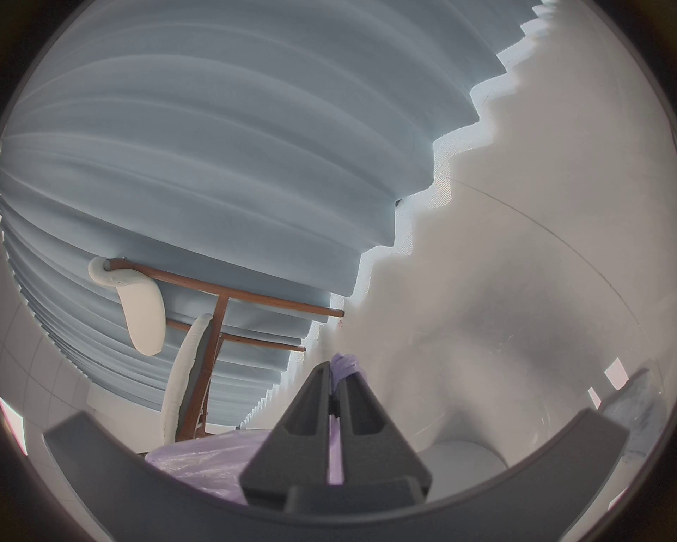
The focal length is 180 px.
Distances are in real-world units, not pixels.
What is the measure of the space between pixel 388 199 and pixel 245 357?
0.884 m

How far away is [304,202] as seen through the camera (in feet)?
1.160

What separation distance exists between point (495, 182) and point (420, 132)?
193 millimetres

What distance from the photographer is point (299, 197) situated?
34.4cm

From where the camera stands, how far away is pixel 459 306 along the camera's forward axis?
11.12 inches

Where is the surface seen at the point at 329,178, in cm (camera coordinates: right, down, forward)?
(-1.7, -19.6, 36.0)

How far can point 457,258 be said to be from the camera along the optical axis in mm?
312

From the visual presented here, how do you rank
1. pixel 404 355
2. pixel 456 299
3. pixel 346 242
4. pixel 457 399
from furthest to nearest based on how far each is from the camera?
pixel 346 242, pixel 404 355, pixel 456 299, pixel 457 399

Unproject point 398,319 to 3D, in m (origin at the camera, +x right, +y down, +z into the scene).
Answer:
(0.139, 0.107, 0.393)

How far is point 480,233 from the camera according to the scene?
28.0 cm

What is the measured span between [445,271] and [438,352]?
0.507 ft

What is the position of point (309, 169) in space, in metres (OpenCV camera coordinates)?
(-0.056, -0.205, 0.338)

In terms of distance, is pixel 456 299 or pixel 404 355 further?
pixel 404 355

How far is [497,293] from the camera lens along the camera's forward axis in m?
0.232

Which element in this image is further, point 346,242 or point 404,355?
point 346,242

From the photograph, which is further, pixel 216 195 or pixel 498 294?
pixel 216 195

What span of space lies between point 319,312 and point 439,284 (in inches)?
15.07

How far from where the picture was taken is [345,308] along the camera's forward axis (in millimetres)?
607

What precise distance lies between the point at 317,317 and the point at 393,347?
0.318m

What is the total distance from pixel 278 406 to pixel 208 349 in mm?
765

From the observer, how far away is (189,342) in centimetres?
30.9

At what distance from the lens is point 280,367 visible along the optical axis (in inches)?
33.82

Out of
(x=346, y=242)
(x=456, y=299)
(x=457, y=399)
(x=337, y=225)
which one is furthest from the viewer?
(x=346, y=242)
